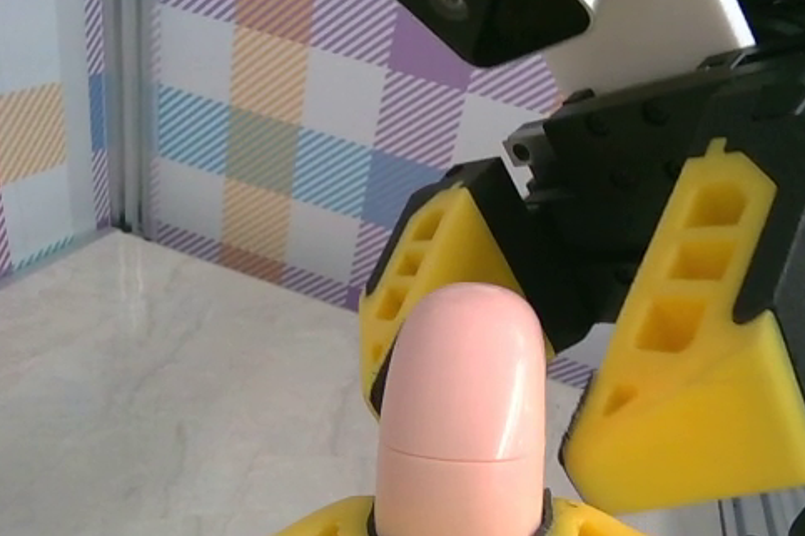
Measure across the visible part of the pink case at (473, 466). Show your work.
Real span ≈ 2.0 cm
Opposite edges: (377, 461), (544, 471)
Span in the image = sqrt((544 - 377)^2 + (471 - 461)^2) = 167 px
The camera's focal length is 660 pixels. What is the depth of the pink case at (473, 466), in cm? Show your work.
Depth = focal length * real span / span in the image = 660 * 2.0 / 167 = 7.9 cm
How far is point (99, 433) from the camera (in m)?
0.505
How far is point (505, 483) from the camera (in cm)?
7.3
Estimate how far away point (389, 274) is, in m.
0.172
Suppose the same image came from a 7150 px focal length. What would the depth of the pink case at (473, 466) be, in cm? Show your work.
Depth = focal length * real span / span in the image = 7150 * 2.0 / 167 = 85.6 cm
